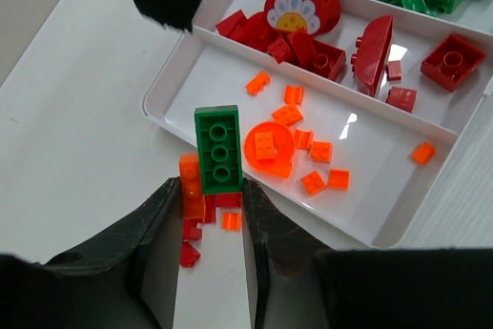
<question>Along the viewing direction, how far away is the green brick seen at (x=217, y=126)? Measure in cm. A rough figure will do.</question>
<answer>About 13cm.</answer>
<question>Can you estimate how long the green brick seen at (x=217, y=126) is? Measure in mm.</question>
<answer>About 33mm.</answer>
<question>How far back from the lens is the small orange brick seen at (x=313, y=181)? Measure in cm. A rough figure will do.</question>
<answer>About 32cm.</answer>
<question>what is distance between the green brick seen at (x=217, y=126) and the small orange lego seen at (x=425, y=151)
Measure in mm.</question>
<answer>About 226mm.</answer>
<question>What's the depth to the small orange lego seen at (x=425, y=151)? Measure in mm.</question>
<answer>About 292mm.</answer>
